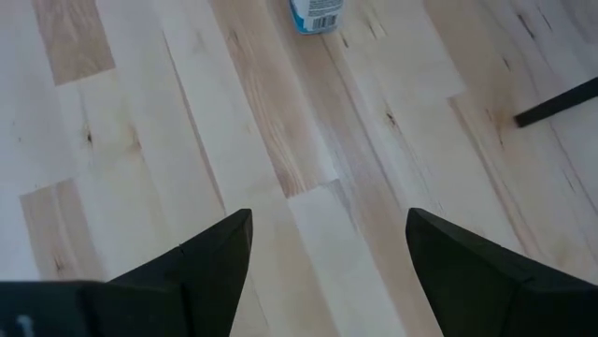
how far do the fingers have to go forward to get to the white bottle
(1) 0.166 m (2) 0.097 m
1
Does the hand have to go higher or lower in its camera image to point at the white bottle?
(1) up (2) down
1
